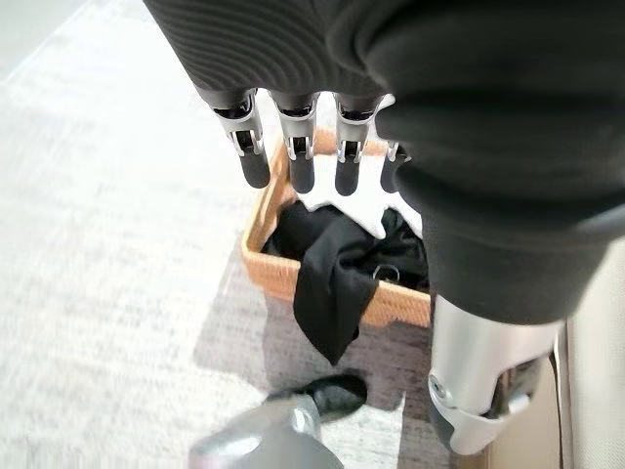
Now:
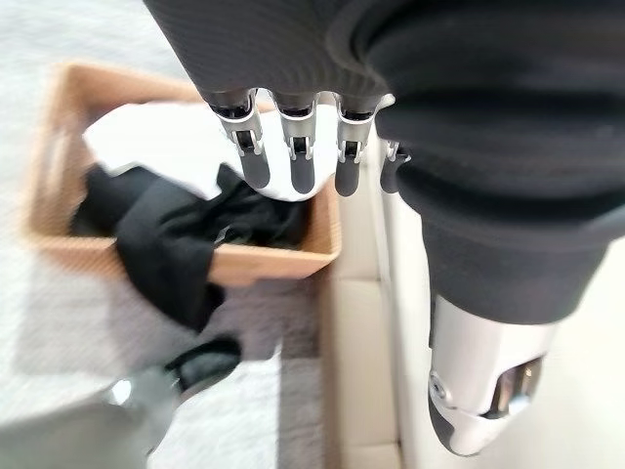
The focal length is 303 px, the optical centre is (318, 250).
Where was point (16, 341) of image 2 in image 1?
[196, 333]
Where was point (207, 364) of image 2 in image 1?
[335, 398]
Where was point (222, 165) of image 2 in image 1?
[389, 209]
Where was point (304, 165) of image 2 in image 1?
moved
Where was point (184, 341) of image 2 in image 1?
[317, 368]
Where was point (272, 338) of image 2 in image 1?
[397, 390]
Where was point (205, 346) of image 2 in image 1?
[336, 378]
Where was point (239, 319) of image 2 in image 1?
[368, 360]
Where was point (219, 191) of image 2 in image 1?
[384, 232]
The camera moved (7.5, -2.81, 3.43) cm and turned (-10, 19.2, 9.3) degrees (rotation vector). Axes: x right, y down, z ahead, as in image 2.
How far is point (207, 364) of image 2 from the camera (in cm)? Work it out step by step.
Same point in image 1: (335, 398)
Lens distortion: small
Corrected for the turn = (335, 398) rotated by (10, -19.2, -9.3) degrees = (253, 343)
Shift in x = 253 - 207 = 46 px
Pixels from centre = 253 - 318 = -65 px
Depth = (focal length * move right - pixels from centre * move ahead) / shift = (303 * 7.5 - (-65) * 3.43) / 46 = (2272.5 - (-222.95)) / 46 = 2495.45 / 46 = 54.2 cm
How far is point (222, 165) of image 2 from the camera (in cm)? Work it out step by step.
Same point in image 1: (389, 209)
Lens distortion: small
Corrected for the turn = (389, 209) rotated by (10, -19.2, -9.3) degrees = (275, 151)
Shift in x = 275 - 222 = 53 px
Pixels from centre = 275 - 318 = -43 px
Depth = (focal length * move right - pixels from centre * move ahead) / shift = (303 * 7.5 - (-43) * 3.43) / 53 = (2272.5 - (-147.49)) / 53 = 2419.99 / 53 = 45.7 cm
